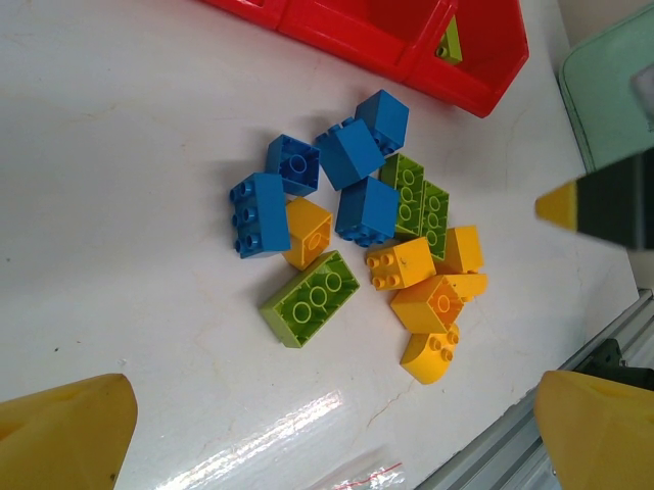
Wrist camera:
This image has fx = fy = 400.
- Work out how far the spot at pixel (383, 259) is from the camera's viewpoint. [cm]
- 29.6 centimeters
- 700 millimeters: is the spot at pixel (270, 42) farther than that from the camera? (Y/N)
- N
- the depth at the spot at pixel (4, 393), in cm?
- 17.9 centimeters
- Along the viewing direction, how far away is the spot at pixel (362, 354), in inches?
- 11.8 inches
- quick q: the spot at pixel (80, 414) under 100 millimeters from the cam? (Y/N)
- Y
